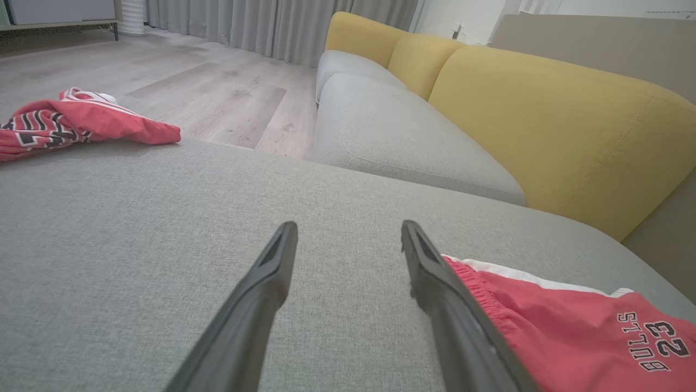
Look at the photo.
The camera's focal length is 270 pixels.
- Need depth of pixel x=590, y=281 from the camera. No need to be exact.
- Approximately 35 centimetres
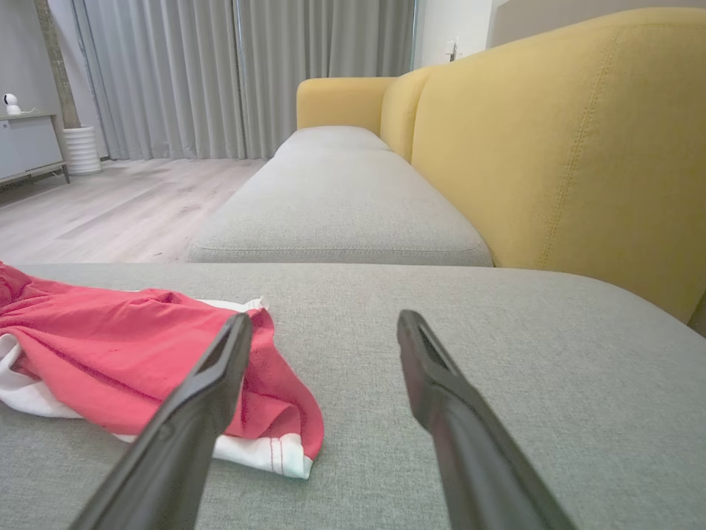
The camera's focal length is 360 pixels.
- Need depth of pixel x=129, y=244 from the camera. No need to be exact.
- Approximately 149 centimetres
